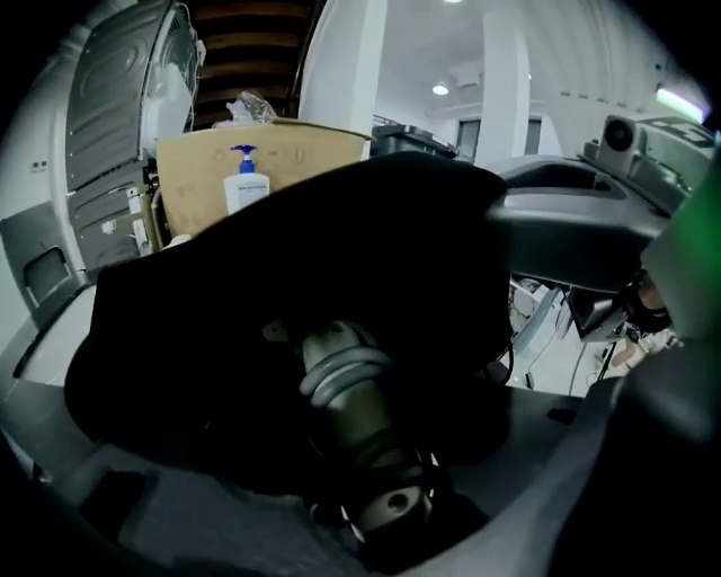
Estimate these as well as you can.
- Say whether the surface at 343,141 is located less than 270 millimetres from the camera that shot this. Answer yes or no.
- No.
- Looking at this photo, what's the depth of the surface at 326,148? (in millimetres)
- About 338 millimetres.
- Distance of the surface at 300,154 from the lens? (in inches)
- About 12.8 inches.
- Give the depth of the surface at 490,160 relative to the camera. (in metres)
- About 0.718 metres.
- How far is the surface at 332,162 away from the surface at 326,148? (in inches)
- About 1.6 inches.
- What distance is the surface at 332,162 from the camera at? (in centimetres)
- About 37.0 centimetres.
